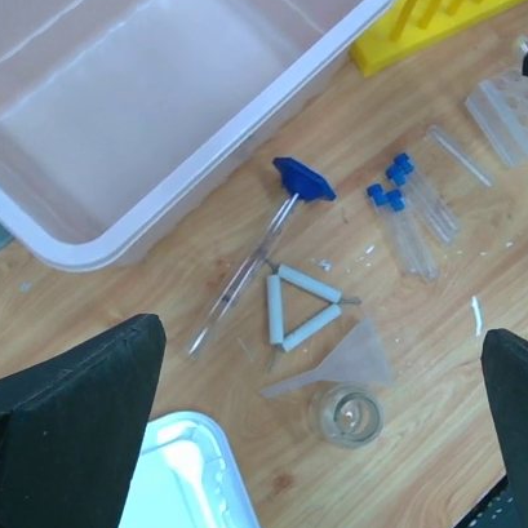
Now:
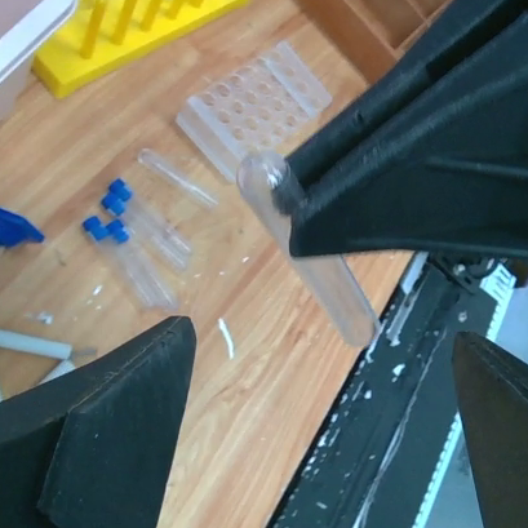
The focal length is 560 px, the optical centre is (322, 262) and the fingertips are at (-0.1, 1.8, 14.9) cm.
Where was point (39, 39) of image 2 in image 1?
[363, 26]
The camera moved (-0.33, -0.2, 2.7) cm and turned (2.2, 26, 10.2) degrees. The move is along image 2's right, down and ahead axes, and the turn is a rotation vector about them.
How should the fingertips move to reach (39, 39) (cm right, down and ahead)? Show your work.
In image 1: (363, 26)
Lens distortion: too large to triangulate
Depth ≈ 30.1 cm
Right of the camera ≈ -15.4 cm
Down from the camera ≈ -12.2 cm
Offset = (right, down, depth) - fingertips = (-15.4, -12.2, 30.1) - (-0.1, 1.8, 14.9) = (-15.3, -14.0, 15.2) cm
Is that point where the fingertips would close? no
